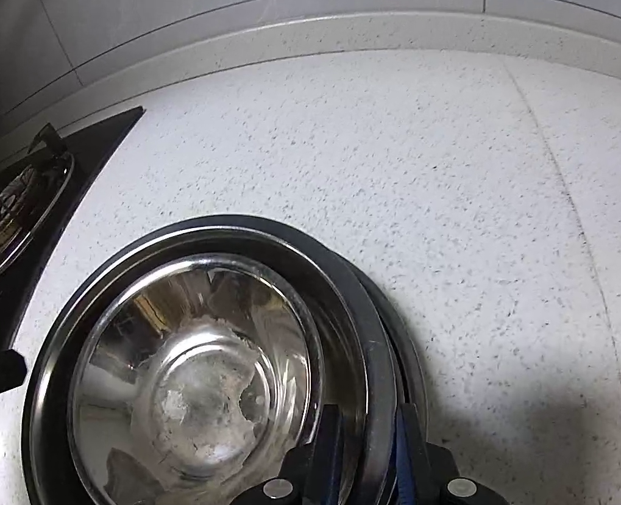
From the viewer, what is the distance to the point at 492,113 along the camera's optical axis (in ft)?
0.917

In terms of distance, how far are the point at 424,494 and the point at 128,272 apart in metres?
0.169

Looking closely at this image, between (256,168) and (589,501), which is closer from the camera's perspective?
(589,501)

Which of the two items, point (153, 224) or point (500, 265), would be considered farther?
point (153, 224)

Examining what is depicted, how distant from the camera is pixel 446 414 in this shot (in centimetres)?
14.4

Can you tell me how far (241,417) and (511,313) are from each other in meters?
0.141

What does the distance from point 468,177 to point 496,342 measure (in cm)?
12.1

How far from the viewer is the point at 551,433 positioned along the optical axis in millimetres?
126

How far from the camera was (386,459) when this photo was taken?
97 mm

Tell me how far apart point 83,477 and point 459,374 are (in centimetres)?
17.8

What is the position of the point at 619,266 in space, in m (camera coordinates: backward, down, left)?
(-0.168, -0.001, -0.182)

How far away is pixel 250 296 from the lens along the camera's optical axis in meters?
0.166

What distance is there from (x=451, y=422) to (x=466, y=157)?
7.29 inches

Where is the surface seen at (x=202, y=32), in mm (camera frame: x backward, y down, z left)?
(-417, -293, 148)

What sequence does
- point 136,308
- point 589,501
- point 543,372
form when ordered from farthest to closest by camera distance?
point 136,308
point 543,372
point 589,501

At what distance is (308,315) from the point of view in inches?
5.60

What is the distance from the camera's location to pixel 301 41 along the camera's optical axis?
407mm

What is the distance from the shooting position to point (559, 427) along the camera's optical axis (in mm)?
126

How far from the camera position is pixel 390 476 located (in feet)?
0.311

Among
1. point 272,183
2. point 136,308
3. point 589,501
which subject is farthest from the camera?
point 272,183

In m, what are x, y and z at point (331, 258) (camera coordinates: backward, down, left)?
(-0.148, 0.003, -0.008)

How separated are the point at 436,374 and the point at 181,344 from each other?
126 mm
